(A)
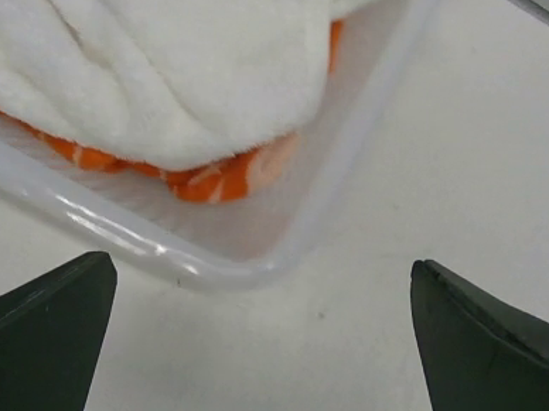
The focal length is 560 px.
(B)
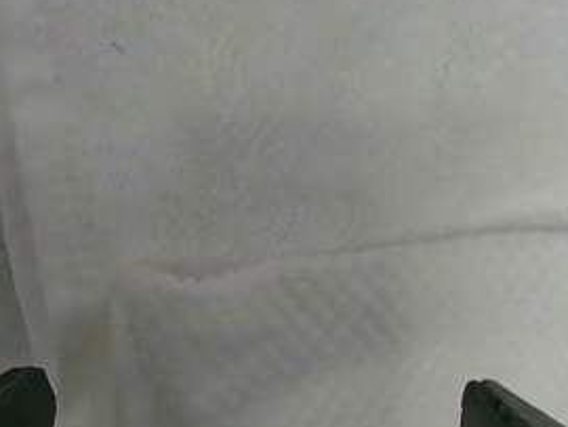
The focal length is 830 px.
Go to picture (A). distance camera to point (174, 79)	27.4 centimeters
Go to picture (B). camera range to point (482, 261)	19.0 centimeters
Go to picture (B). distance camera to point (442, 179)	18.0 centimeters
